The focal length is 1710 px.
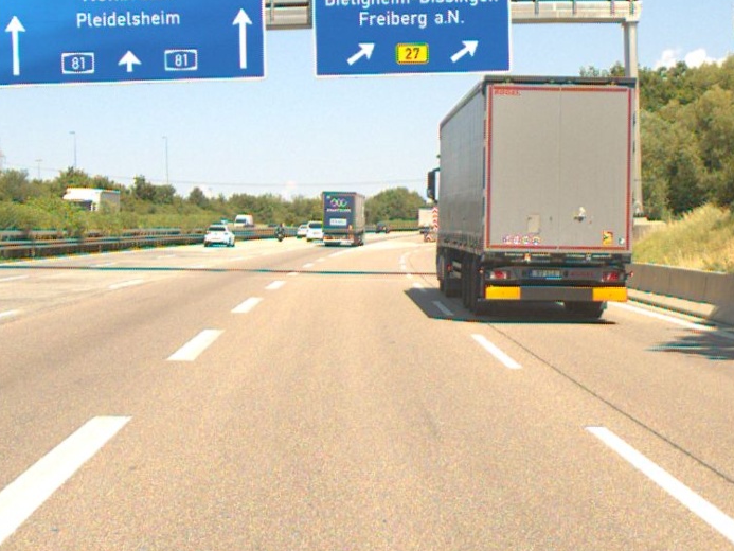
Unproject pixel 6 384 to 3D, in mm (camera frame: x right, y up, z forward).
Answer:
(-3534, -1010, 16804)

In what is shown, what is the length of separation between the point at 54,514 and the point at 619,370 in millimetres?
10942

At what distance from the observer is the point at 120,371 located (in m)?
18.4

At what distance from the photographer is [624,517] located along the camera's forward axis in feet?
30.7

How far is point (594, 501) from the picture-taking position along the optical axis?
10.0 metres

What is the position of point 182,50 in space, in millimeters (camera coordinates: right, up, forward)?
(-6094, 7068, 56238)

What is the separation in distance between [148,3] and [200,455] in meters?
46.0

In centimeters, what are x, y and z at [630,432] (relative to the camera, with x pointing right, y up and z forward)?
(203, -115, 1324)

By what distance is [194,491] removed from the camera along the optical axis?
10.1m

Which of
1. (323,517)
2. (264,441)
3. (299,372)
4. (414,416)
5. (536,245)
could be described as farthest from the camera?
(536,245)

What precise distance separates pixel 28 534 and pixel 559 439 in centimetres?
526

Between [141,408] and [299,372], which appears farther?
[299,372]

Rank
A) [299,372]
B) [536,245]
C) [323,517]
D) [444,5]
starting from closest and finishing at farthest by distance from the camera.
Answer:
1. [323,517]
2. [299,372]
3. [536,245]
4. [444,5]

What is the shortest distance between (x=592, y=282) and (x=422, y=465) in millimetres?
18161

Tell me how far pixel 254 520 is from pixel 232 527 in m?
0.17

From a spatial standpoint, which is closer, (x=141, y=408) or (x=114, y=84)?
(x=141, y=408)

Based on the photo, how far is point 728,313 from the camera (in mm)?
29859

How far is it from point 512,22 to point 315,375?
39.0m

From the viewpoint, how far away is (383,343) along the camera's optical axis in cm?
2339

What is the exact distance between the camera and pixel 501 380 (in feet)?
58.4

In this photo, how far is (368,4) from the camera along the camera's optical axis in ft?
184

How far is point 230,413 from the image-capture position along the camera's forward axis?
564 inches

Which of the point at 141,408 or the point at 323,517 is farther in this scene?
the point at 141,408
